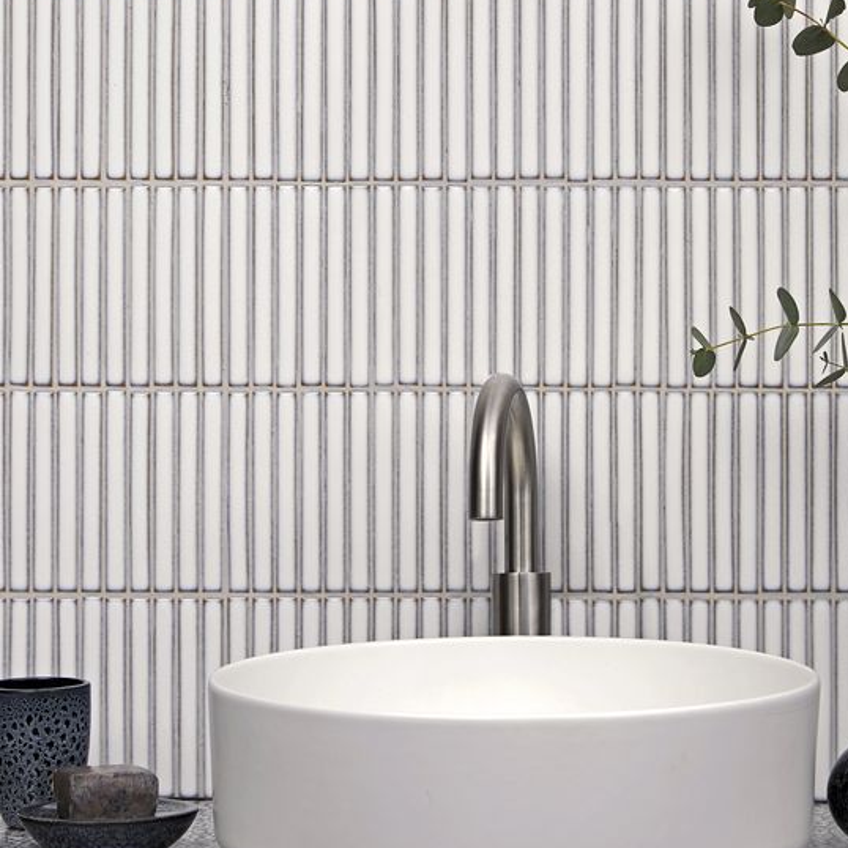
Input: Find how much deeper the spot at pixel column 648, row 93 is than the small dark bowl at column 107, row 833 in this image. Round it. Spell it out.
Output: Twenty-nine centimetres.
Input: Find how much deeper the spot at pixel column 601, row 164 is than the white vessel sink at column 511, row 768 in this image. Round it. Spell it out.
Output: Forty-one centimetres.
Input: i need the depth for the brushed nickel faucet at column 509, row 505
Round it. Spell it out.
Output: Two hundred six centimetres.
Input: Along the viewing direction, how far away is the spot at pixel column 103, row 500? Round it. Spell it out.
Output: Two hundred seventeen centimetres.
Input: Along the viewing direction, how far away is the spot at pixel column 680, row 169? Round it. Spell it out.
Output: Two hundred seventeen centimetres.
